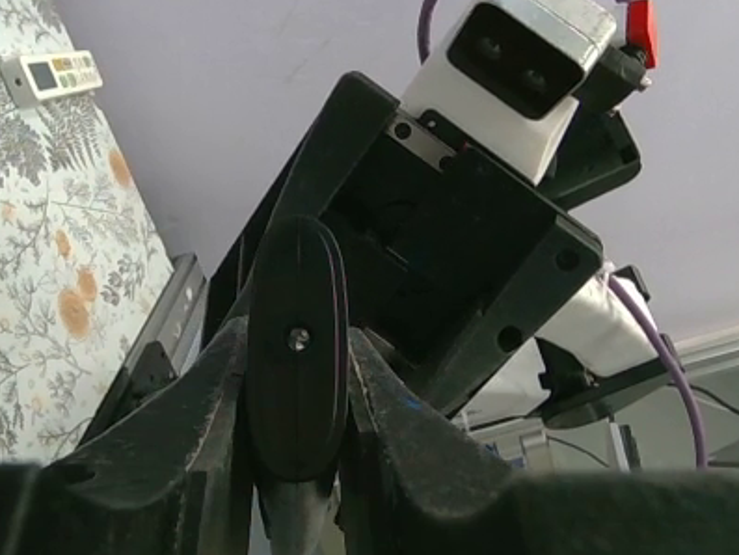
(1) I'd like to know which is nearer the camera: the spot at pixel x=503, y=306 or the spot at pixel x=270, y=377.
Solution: The spot at pixel x=270, y=377.
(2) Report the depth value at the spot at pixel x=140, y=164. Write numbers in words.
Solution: Seventy-seven centimetres.
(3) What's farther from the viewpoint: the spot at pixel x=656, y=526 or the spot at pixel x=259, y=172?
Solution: The spot at pixel x=259, y=172.
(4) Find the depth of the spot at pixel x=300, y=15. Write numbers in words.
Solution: Seventy-two centimetres.
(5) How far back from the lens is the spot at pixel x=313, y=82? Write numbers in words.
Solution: Seventy-four centimetres.
